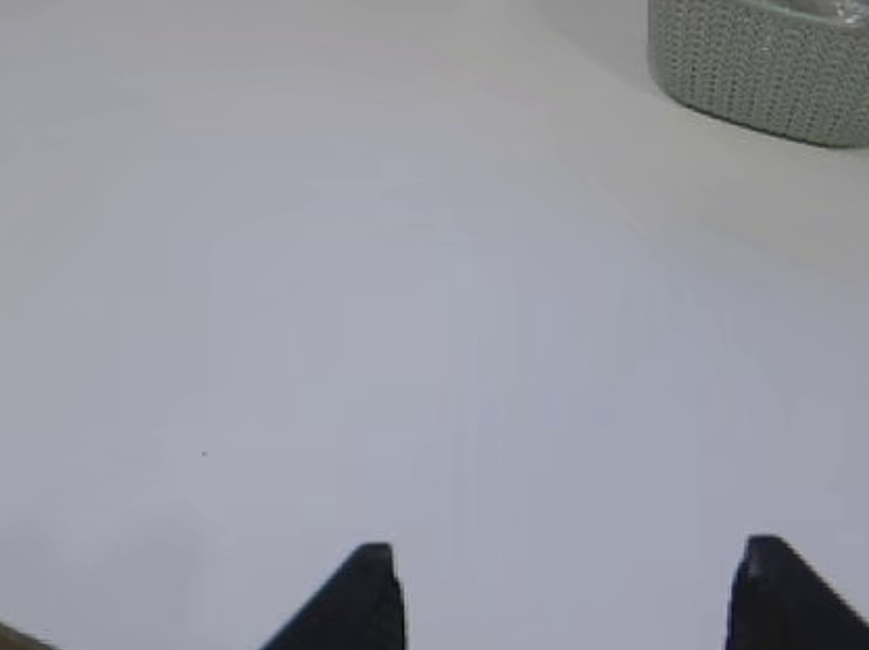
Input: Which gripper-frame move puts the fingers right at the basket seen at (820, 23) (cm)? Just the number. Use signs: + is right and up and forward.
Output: [11.8, 1.9, 36.3]
